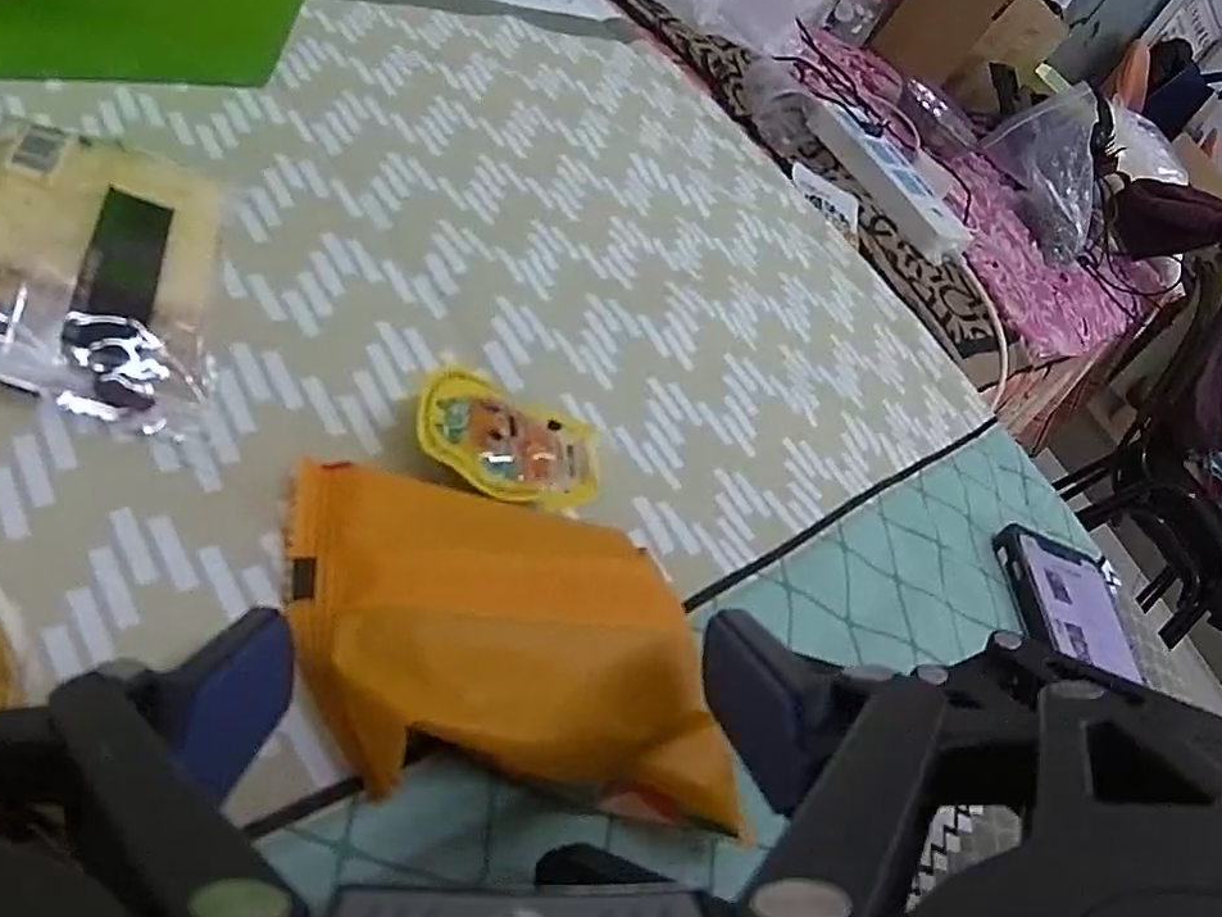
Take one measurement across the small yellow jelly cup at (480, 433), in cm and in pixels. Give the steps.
Actual size ≈ 4.6 cm
Opposite edges: (414, 402), (596, 488)
Apparent size = √((596 - 414)² + (488 - 402)²) = 201 px
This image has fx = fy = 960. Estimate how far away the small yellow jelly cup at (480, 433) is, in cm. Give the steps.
Depth = focal length · actual size / apparent size = 960 · 4.6 / 201 = 22.0 cm
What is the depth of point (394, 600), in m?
0.157
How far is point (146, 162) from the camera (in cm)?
21.4
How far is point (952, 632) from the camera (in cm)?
27.3
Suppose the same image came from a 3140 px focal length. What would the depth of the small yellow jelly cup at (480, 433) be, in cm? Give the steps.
Depth = focal length · actual size / apparent size = 3140 · 4.6 / 201 = 71.9 cm
